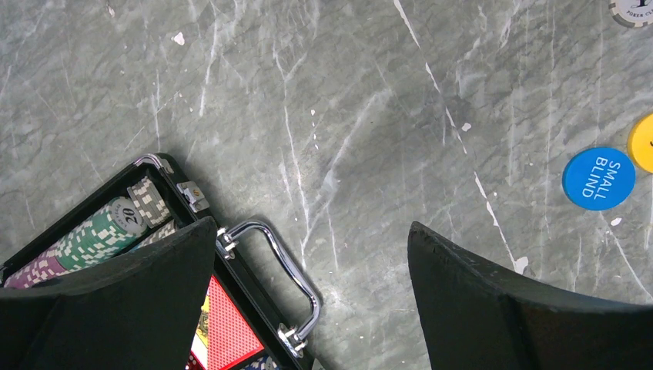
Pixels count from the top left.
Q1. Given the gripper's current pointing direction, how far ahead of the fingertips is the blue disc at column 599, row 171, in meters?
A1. The blue disc at column 599, row 171: 0.094 m.

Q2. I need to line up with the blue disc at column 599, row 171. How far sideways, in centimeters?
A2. Close to 22.0 cm to the right.

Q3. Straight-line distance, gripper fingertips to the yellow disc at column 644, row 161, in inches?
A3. Around 10.8 in, I'd say.

